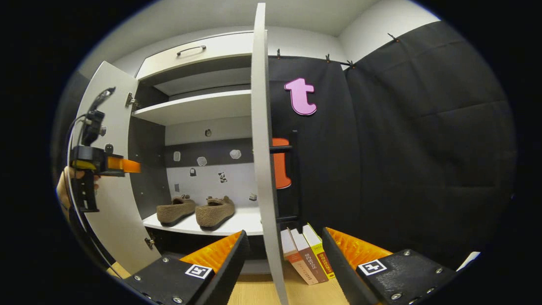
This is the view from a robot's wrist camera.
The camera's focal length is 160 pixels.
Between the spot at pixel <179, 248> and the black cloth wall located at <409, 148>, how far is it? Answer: 123.4 centimeters.
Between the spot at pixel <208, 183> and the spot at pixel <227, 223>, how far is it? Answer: 28.2 centimeters.
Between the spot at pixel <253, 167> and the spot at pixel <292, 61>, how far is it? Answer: 81.1 centimeters.
